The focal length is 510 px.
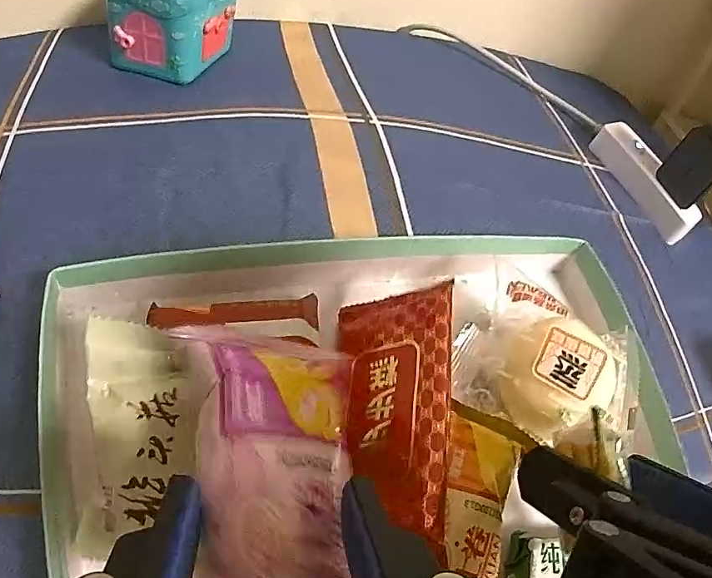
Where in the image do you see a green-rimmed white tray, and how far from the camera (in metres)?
(52, 422), 0.156 metres

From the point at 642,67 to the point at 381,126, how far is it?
43.3 cm

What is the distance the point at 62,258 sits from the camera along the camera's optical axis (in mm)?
221

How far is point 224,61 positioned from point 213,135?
0.099 metres

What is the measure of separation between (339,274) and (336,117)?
13.6 cm

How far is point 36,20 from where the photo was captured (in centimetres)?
33.3

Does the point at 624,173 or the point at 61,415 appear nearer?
the point at 61,415

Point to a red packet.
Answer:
(394,405)

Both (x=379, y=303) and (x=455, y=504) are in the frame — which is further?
(x=379, y=303)

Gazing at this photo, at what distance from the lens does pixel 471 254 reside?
26.9cm

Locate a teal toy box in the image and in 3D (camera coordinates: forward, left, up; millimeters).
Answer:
(173, 14), at (276, 105, 178)

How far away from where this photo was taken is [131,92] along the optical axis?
307 mm

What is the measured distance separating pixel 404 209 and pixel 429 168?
0.156ft

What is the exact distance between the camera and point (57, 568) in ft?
0.425

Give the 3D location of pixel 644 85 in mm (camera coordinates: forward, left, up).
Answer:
(551, -381, 271)

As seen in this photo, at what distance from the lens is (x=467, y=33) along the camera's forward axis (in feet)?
1.530

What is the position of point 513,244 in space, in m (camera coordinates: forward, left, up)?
(0.273, -0.087, 0.026)

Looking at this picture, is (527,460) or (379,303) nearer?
(527,460)

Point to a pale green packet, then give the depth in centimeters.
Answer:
(136, 430), 15.5 centimeters

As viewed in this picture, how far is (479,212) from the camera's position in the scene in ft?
1.035

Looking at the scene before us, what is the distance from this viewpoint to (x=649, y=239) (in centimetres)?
37.2
